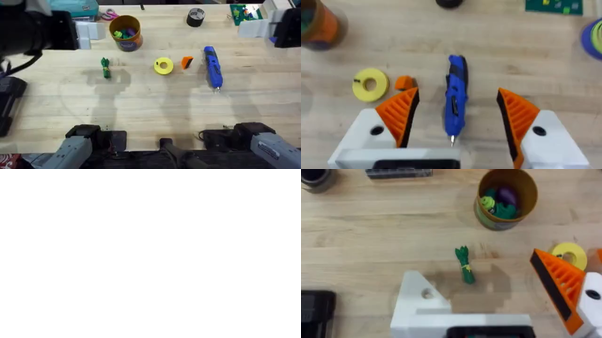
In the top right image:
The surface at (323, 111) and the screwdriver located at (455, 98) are 35cm apart.
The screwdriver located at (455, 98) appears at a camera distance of 41cm.
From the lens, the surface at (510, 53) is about 48cm away.
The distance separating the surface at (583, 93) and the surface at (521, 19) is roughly 26cm.
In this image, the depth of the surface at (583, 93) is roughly 46cm.
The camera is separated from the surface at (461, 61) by 44cm.
